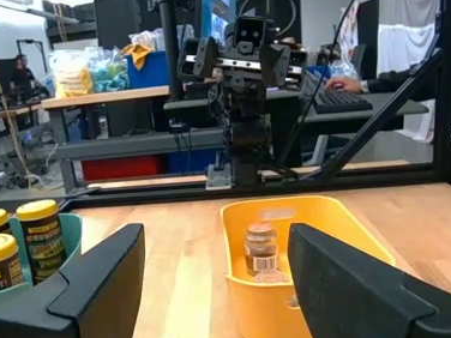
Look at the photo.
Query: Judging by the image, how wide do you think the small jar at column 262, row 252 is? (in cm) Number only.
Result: 4
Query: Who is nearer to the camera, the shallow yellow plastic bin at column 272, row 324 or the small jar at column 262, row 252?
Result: shallow yellow plastic bin
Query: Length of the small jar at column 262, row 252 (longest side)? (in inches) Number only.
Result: 2
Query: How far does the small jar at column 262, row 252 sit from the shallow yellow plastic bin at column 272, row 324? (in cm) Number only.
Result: 14
